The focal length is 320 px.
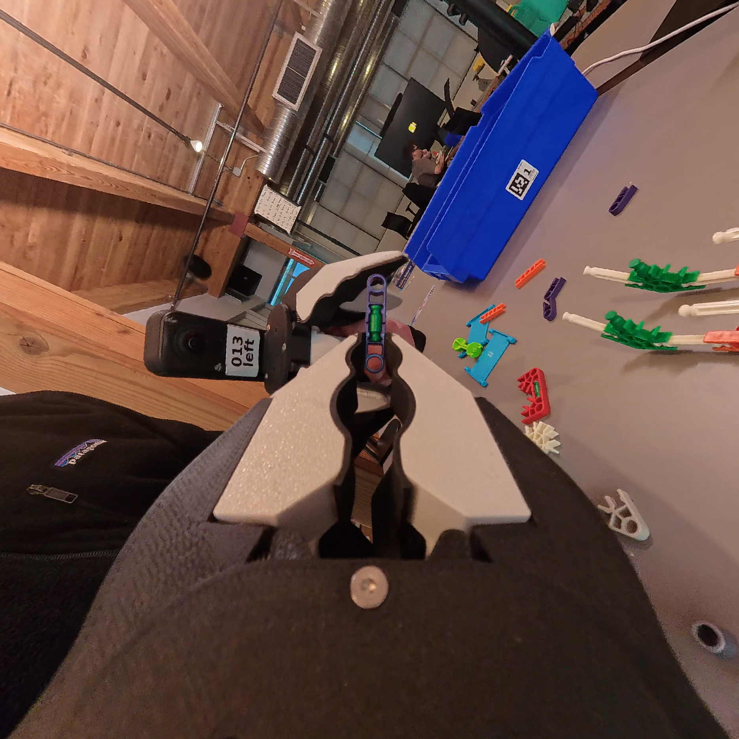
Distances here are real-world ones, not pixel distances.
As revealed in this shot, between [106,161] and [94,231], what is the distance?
0.639 m

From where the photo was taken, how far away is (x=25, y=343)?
614 millimetres

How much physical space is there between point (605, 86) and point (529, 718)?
612mm

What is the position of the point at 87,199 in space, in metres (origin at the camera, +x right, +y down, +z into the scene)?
(-2.463, -1.497, 2.810)

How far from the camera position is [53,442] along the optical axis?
0.970ft

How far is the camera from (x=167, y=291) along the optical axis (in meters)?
4.345

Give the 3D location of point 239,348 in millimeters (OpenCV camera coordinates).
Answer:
(-101, -17, 251)

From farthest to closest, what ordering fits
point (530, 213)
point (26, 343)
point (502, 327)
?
point (26, 343)
point (530, 213)
point (502, 327)

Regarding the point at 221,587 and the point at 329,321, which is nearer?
the point at 221,587

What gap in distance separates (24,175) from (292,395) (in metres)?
3.490

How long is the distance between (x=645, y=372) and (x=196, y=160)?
5.084 m

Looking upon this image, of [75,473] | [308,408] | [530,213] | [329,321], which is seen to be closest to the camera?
[308,408]

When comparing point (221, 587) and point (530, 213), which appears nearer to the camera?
point (221, 587)

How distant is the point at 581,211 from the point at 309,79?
485.3 cm

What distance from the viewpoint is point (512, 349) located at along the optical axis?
1.075 feet

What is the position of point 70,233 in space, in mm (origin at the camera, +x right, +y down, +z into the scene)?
(-2619, -1195, 2823)

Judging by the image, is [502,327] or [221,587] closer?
[221,587]

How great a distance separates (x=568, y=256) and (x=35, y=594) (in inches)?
19.08

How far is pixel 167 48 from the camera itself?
2.790 metres

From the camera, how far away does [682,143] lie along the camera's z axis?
0.243m

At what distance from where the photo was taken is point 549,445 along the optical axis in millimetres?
225

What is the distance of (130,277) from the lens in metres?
3.839

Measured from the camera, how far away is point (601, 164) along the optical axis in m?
0.329
